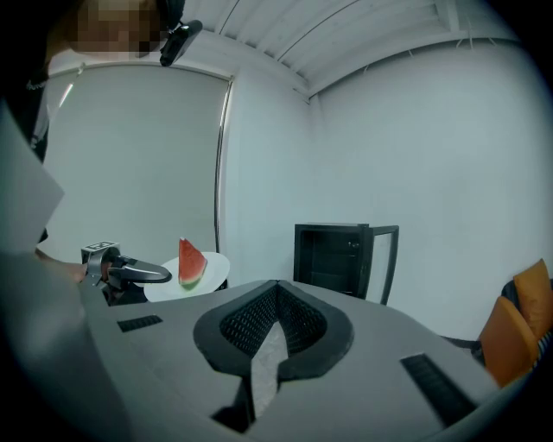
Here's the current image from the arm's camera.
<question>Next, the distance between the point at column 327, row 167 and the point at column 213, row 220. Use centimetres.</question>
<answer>around 125.0 cm</answer>
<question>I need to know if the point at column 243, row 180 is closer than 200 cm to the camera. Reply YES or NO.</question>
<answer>YES</answer>
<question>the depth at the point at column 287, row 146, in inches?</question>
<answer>around 46.2 in</answer>
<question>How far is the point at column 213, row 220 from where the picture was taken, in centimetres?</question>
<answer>around 99.0 cm</answer>
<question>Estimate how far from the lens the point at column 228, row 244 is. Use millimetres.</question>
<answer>around 864 mm</answer>
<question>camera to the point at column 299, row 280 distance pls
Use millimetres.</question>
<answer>around 722 mm</answer>
